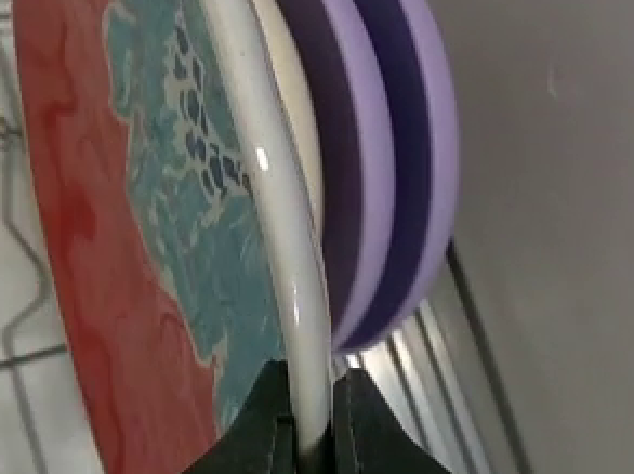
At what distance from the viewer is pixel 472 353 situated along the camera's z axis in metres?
0.49

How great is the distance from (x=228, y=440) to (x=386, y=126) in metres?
0.19

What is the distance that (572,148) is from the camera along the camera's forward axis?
0.38 metres

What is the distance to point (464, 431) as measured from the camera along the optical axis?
0.47 metres

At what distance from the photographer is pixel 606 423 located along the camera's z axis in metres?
0.41

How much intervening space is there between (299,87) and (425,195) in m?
0.06

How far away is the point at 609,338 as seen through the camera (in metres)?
0.39

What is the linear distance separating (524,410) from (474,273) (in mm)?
80

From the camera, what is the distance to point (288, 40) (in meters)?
0.28

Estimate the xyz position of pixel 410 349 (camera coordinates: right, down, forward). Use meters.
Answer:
(0.052, 0.063, 0.476)

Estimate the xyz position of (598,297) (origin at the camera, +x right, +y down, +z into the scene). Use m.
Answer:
(0.130, 0.028, 0.391)

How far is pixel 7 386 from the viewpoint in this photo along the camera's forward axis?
400mm

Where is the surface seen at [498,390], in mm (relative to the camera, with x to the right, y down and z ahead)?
(103, 87, 480)

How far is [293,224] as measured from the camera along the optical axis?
0.372 ft

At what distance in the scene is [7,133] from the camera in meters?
0.43

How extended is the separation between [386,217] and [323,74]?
0.05 m
